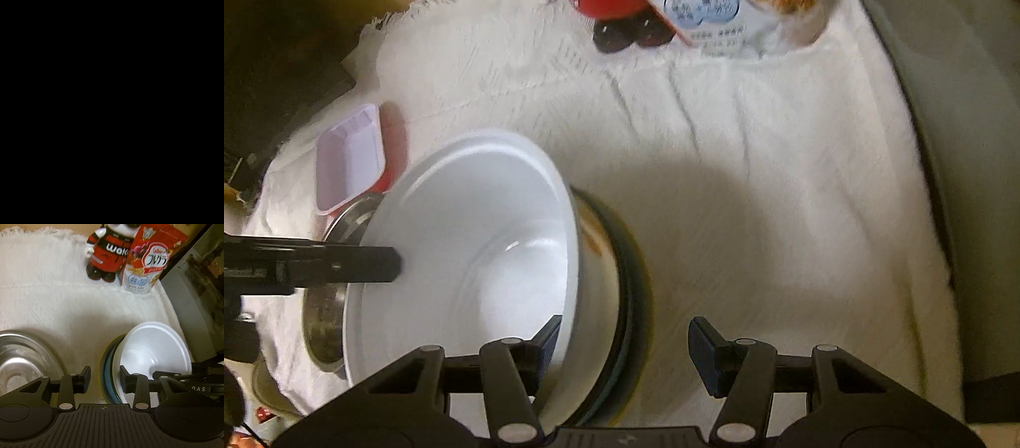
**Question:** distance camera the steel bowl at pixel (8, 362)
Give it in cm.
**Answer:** approximately 17.4 cm

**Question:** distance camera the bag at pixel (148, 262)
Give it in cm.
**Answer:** approximately 29.2 cm

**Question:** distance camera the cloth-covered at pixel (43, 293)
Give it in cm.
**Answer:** approximately 26.4 cm

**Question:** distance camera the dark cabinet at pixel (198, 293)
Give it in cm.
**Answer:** approximately 32.1 cm

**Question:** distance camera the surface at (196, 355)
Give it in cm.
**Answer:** approximately 32.6 cm

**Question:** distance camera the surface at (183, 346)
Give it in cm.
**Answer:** approximately 16.9 cm

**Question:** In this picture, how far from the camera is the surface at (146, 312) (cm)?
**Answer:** approximately 38.0 cm

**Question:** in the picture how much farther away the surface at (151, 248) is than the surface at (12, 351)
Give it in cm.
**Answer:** approximately 9.2 cm

